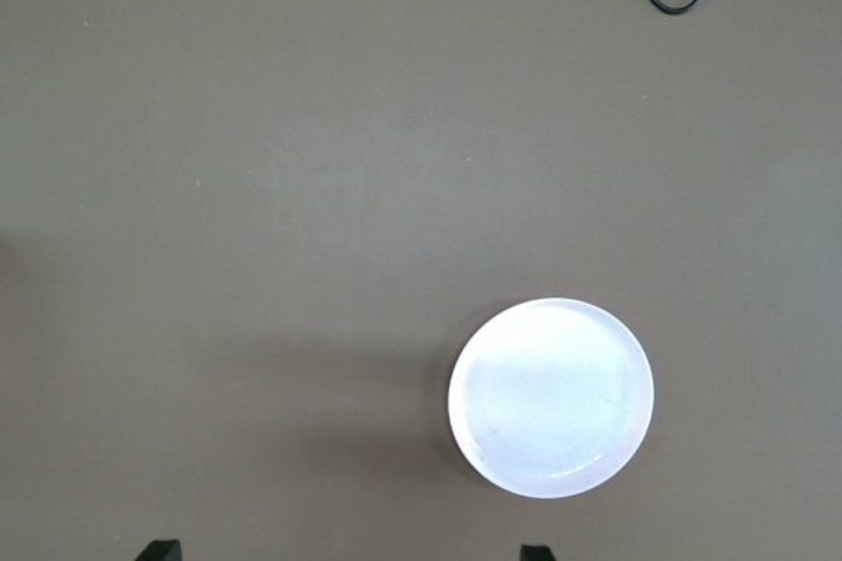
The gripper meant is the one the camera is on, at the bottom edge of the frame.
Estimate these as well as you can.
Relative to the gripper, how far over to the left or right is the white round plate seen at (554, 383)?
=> 16.1 centimetres right.
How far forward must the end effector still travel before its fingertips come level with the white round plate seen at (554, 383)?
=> 36.1 centimetres.
